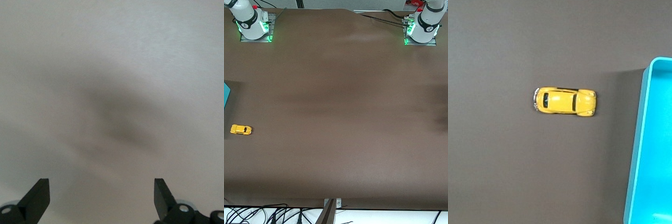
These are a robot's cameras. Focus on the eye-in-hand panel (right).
[request] Quick question, how long is the car at pixel [565, 101]?
[reply] 111 millimeters
[request] Check whether the width of the car at pixel [565, 101] is under 20 millimeters.
[reply] no
[request] Say the depth of the bin at pixel [639, 150].
[reply] 469 millimeters
